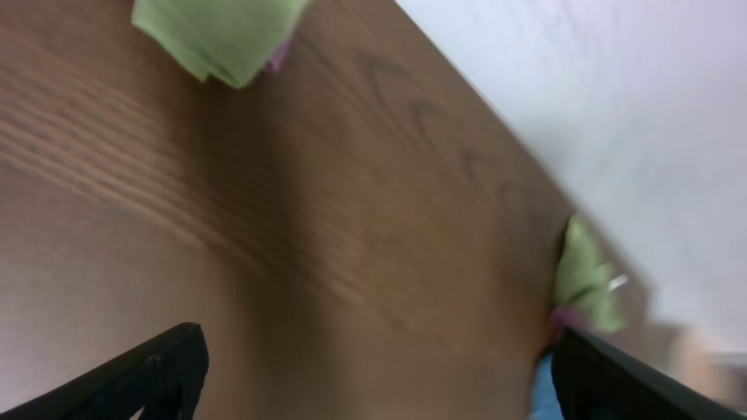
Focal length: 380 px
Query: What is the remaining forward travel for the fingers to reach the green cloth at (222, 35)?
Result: 242 mm
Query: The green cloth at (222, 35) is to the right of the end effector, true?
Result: no
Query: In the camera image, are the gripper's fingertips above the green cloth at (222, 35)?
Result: no
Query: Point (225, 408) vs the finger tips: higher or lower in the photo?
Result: lower
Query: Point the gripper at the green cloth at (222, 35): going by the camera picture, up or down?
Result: up
